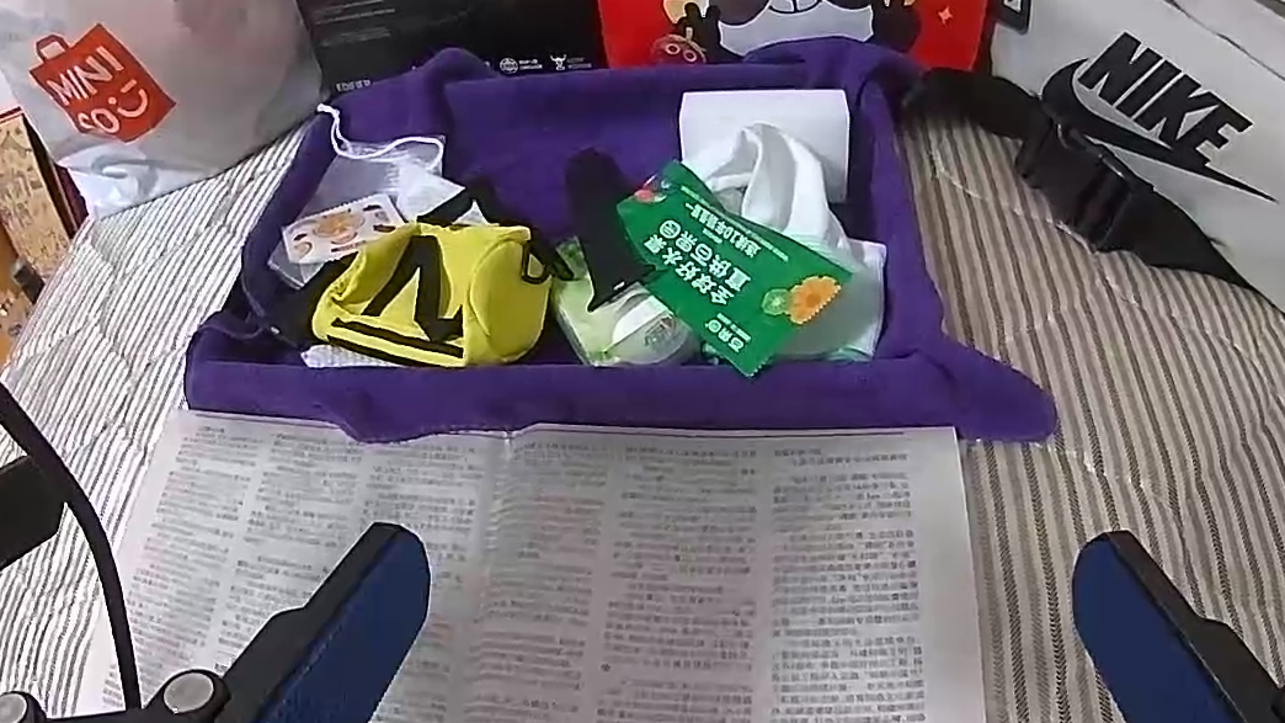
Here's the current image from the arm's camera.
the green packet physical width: 4.9 cm
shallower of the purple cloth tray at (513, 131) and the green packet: the green packet
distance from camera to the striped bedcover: 28.1 cm
